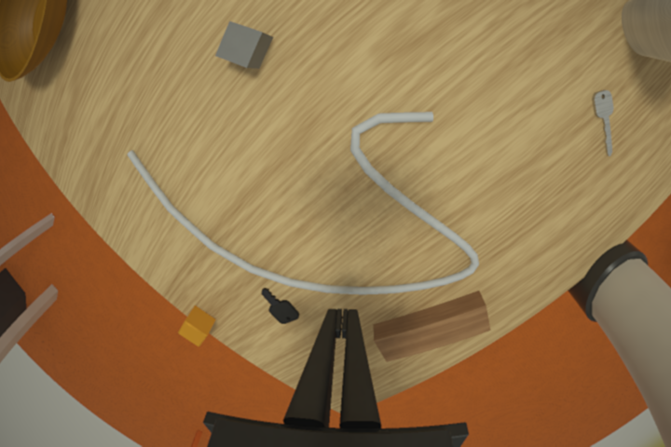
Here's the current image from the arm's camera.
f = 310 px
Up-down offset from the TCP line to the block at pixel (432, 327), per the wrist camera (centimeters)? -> Down 7.5 cm
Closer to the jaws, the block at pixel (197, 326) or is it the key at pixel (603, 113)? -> The block
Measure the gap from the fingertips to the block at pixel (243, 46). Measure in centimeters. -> 15.9 cm
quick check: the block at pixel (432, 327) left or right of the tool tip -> Right
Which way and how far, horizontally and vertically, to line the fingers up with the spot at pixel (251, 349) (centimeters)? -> Left 10.5 cm, down 13.8 cm
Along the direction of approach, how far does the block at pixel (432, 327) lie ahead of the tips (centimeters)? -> 6.0 cm
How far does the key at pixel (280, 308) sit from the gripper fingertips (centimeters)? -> 12.2 cm
